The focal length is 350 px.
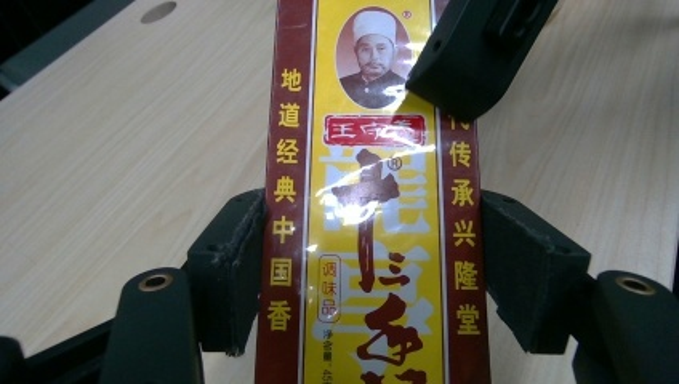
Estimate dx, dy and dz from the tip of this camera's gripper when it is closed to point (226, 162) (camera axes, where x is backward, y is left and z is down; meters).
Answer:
(-0.128, 0.088, -0.028)

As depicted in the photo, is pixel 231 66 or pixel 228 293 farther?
pixel 231 66

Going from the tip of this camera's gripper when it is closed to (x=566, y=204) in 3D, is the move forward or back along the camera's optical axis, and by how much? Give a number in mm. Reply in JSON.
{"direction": "forward", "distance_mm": 52}

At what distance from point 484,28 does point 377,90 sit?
28mm

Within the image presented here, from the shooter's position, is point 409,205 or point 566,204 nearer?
point 409,205

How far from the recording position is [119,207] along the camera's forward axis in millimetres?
243

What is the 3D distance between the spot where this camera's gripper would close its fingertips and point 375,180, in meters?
0.031

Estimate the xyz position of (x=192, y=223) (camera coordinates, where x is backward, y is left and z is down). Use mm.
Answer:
(-217, 92, 19)

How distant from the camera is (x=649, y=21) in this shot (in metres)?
0.219

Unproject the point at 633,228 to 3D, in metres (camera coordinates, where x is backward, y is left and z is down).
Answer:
(-0.152, -0.130, 0.016)

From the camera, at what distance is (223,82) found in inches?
11.78

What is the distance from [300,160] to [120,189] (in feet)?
0.737

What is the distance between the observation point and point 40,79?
1.300 feet

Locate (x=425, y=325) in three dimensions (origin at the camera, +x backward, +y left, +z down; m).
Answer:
(-0.078, -0.019, 0.030)

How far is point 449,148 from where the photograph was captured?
0.086 m

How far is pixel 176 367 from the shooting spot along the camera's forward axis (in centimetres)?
4.4

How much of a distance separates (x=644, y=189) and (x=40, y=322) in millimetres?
330

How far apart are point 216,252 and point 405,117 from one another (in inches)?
2.15

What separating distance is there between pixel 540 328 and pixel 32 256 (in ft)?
0.989

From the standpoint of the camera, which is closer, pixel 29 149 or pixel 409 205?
pixel 409 205

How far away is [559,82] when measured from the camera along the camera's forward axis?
209 mm

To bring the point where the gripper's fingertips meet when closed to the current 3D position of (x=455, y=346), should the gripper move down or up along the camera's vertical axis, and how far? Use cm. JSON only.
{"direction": "down", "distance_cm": 2.7}

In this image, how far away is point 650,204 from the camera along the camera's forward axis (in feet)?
0.512

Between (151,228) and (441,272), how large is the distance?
20.5cm

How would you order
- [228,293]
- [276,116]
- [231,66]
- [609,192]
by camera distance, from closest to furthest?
[228,293] < [276,116] < [609,192] < [231,66]

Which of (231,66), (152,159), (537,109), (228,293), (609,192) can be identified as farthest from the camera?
(231,66)

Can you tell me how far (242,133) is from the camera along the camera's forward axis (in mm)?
255
